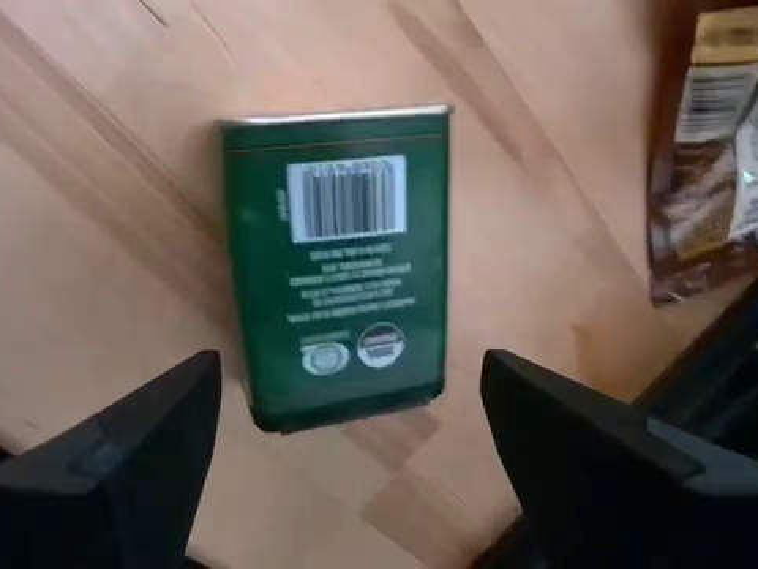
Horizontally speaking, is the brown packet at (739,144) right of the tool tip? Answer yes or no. Yes.
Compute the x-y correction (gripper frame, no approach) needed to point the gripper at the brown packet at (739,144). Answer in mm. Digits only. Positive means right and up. 132, 40
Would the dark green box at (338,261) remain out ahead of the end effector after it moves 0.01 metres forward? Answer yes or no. Yes.
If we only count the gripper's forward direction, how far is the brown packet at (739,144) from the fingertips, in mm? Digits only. 79
